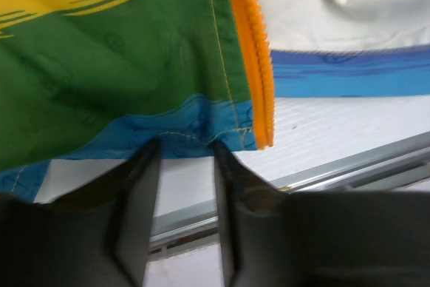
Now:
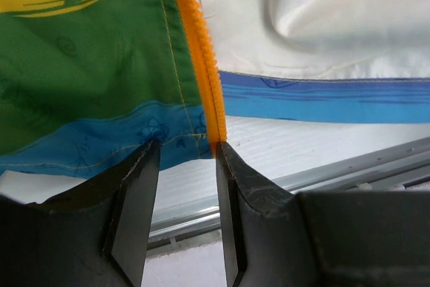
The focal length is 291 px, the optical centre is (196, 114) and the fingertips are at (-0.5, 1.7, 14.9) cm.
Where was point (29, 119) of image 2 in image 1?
[83, 117]
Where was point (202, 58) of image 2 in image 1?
[254, 48]
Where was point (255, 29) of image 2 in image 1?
[310, 0]
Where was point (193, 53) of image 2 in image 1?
[244, 44]
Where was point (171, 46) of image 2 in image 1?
[218, 37]
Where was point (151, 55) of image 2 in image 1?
[199, 46]
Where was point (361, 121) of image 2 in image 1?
out of view
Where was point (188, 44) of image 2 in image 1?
[238, 34]
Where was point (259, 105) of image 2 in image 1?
[317, 84]
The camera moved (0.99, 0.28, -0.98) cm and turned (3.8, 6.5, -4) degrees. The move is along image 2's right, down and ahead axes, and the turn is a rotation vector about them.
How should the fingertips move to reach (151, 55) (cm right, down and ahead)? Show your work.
Match in image 1: (199, 46)
Lens distortion: small
Without the rotation = (199, 46) rotated by (-3.8, -6.5, 4) degrees = (170, 65)
Parallax in x = 170 - 151 = 19 px
Pixels from centre = 170 - 196 = -26 px
Depth = (focal length * move right - pixels from centre * move ahead) / parallax = (291 * 0.99 - (-26) * (-0.98)) / 19 = (288.09 - 25.48) / 19 = 262.61 / 19 = 13.8 cm
Right of the camera = (x - centre x) * depth / focal length = (151 - 196) * 13.8 / 291 = -2.1 cm
Down from the camera = (y - centre y) * depth / focal length = (55 - 114) * 13.8 / 291 = -2.8 cm
From the fingertips = (right, down, depth) - fingertips = (-2.1, -2.8, 13.8) - (-0.5, 1.7, 14.9) = (-1.6, -4.5, -1.1) cm
Is that point where the fingertips would close? no
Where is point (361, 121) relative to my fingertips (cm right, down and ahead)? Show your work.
Match in image 1: out of view, so can't triangulate
Depth ≈ 18.9 cm
Right of the camera = (x - centre x) * depth / focal length = (361 - 196) * 18.9 / 291 = 10.7 cm
Down from the camera = (y - centre y) * depth / focal length = (121 - 114) * 18.9 / 291 = 0.5 cm
From the fingertips = (right, down, depth) - fingertips = (10.7, 0.5, 18.9) - (-0.5, 1.7, 14.9) = (11.2, -1.2, 4.0) cm
Is that point where the fingertips would close? no
